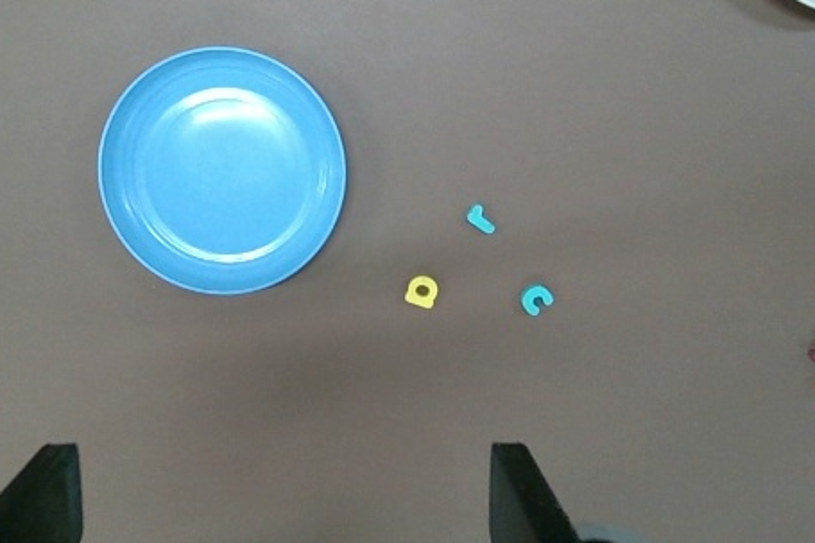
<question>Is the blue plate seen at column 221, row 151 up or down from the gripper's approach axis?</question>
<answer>Up</answer>
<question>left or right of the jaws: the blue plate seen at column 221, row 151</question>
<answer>Left</answer>
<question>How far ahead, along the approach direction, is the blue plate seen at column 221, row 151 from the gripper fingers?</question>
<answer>41.3cm</answer>
